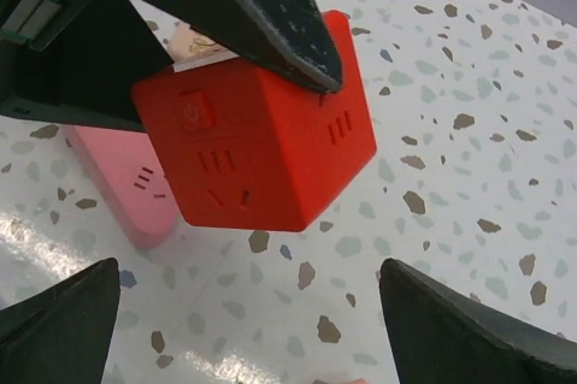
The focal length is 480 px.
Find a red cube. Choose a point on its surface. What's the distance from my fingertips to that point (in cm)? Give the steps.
Where the fingertips would meet: at (248, 271), depth ≈ 14.9 cm
Red cube: at (258, 152), depth ≈ 14.8 cm
Ahead = object depth - fingertip depth = 14.8 - 14.9 = -0.1 cm
Right of the fingertips ≈ 0.3 cm
Down from the fingertips ≈ -3.7 cm
Total distance = sqrt(ahead^2 + right^2 + down^2) = sqrt((-0.1)^2 + 0.3^2 + (-3.7)^2) = 3.7 cm
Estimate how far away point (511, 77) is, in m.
0.446
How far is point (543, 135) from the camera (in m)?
0.421
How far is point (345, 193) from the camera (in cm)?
36.5
